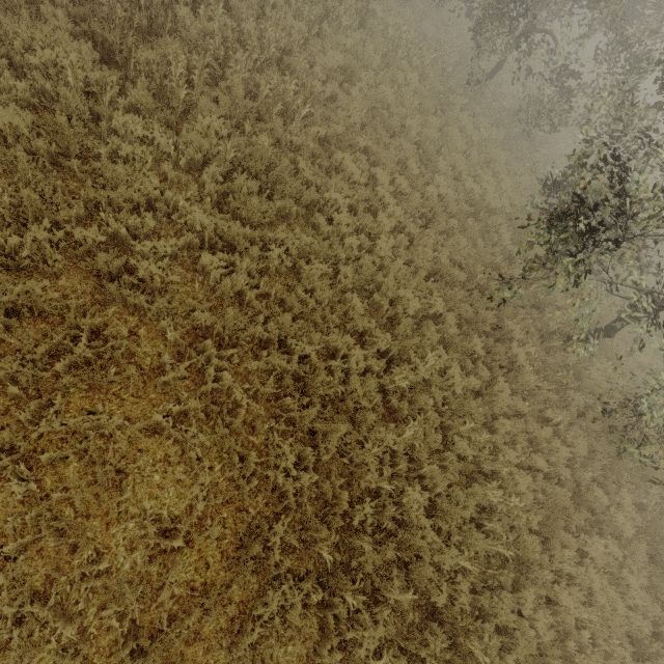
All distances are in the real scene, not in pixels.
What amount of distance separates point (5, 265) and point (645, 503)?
46.3 ft

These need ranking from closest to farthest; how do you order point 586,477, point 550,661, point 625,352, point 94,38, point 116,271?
1. point 116,271
2. point 550,661
3. point 94,38
4. point 586,477
5. point 625,352

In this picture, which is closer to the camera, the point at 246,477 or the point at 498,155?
the point at 246,477

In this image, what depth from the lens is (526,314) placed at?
9898 millimetres

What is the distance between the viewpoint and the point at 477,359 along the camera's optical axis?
27.3 ft

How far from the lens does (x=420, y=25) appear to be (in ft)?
53.3

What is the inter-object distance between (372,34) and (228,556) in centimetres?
1661

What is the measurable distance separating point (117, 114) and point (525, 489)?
1039cm

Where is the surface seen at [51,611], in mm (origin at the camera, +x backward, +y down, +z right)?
(-3203, 2698, -2708)

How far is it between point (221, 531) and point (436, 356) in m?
4.71

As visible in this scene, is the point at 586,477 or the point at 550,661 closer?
the point at 550,661

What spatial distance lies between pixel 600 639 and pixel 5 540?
9543mm

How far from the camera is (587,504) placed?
7777mm

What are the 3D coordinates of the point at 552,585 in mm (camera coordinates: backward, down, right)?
(-6191, 4731, 4111)

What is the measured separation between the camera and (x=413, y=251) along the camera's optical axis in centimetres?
841

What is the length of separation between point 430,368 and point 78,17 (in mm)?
9279

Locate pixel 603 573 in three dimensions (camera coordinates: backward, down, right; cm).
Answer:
(-701, 509, 573)

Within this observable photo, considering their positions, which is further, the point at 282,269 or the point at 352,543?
the point at 282,269

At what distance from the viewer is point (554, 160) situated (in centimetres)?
1742

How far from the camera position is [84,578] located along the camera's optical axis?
3.54 meters

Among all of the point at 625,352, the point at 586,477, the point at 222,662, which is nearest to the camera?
the point at 222,662

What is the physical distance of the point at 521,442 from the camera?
750 cm

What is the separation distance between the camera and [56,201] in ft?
15.5
